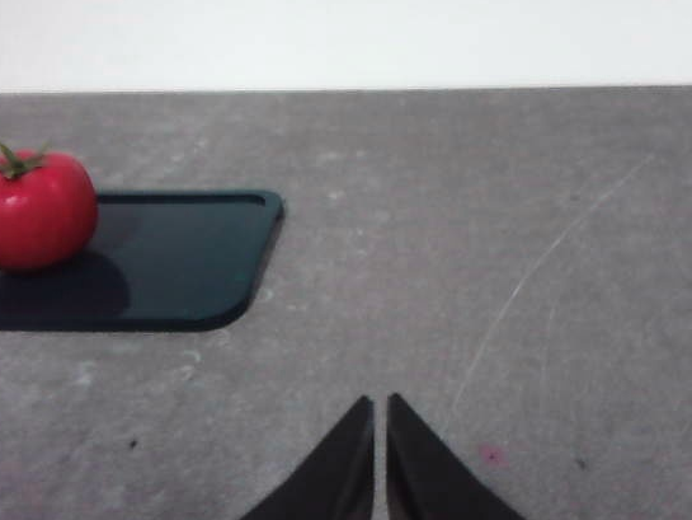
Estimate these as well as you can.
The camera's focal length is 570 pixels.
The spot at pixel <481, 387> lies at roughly 0.275 m from the camera.
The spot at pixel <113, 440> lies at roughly 0.262 m from the camera.
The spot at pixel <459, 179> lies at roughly 0.472 m from the camera.
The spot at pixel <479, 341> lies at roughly 0.303 m from the camera.
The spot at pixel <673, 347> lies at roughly 0.291 m from the camera.
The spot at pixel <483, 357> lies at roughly 0.293 m from the camera.
